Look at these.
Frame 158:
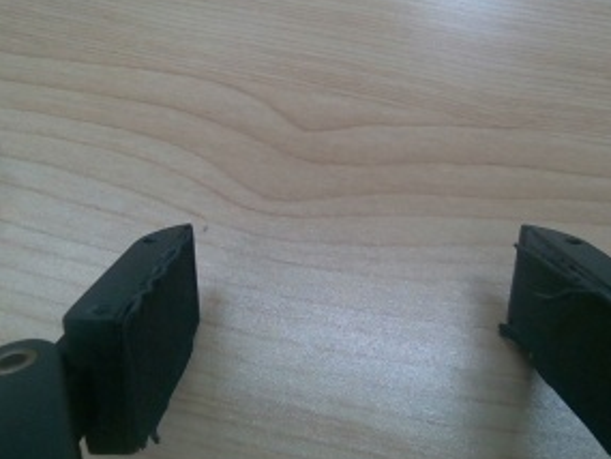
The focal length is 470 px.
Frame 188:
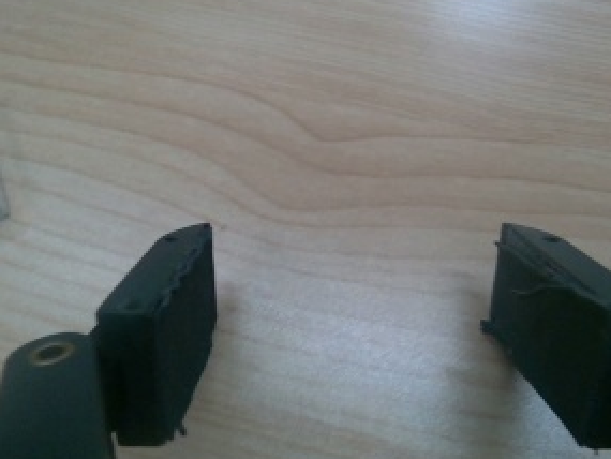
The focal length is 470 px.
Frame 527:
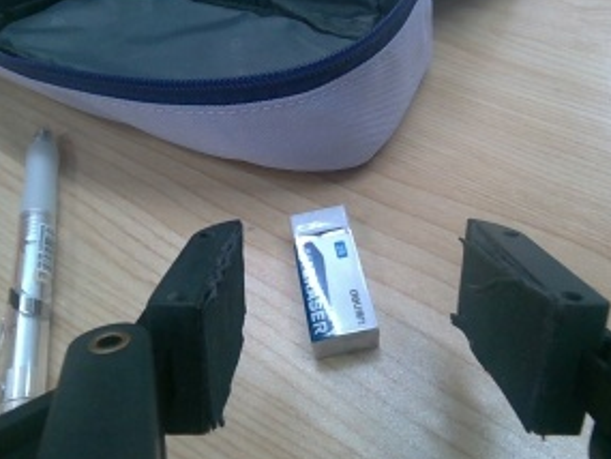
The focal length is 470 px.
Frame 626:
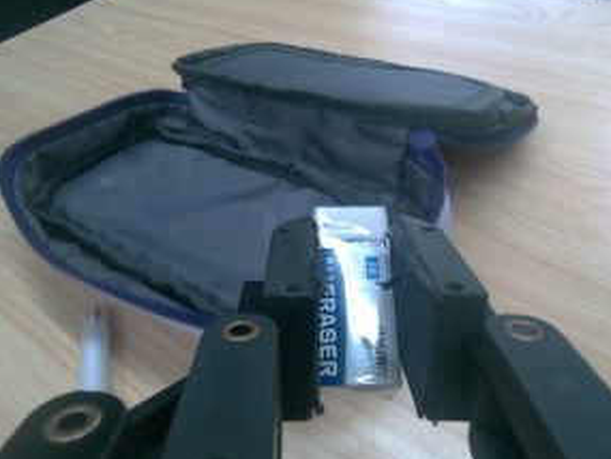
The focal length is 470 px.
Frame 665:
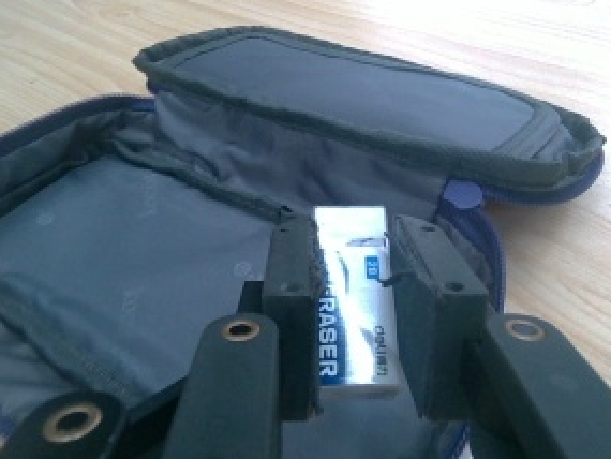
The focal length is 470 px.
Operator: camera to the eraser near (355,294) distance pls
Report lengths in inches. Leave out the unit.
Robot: 4.2
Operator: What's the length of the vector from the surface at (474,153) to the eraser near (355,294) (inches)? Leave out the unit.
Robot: 3.0
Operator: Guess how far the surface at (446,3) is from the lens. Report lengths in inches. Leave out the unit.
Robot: 12.5
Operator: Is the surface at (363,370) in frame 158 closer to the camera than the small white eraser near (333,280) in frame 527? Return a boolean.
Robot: true
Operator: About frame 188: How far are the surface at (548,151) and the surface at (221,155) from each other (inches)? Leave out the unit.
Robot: 3.6
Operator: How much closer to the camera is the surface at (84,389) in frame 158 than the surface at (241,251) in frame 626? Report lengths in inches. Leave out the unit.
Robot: 6.3
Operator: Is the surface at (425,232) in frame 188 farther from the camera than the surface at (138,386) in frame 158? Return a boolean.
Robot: true
